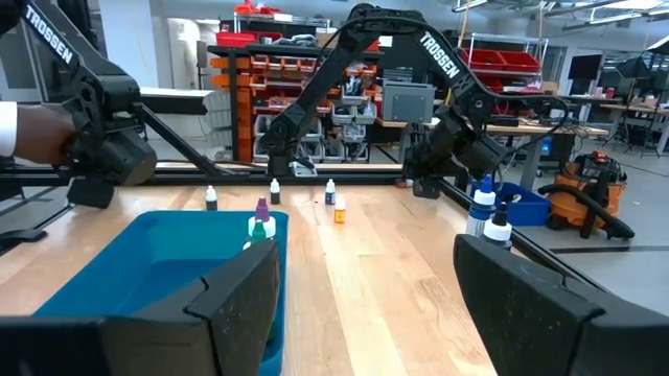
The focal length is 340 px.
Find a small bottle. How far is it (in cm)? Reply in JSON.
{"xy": [498, 229], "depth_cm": 37.2}
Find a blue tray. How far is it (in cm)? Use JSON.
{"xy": [175, 244], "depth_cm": 44.0}
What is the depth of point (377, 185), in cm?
79.6
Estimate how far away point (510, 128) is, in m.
2.547
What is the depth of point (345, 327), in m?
0.345
